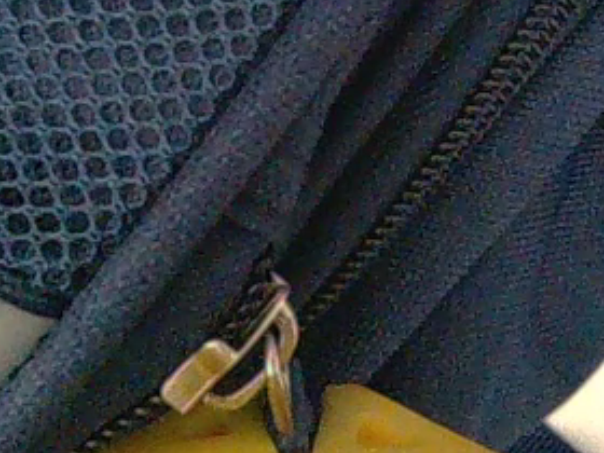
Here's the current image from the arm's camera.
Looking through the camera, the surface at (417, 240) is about 3.9in away.
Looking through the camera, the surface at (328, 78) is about 3.0in away.
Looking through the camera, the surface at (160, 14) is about 2.8in away.
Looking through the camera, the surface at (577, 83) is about 3.7in away.
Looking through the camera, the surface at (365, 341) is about 4.0in away.
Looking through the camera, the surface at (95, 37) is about 2.8in away.
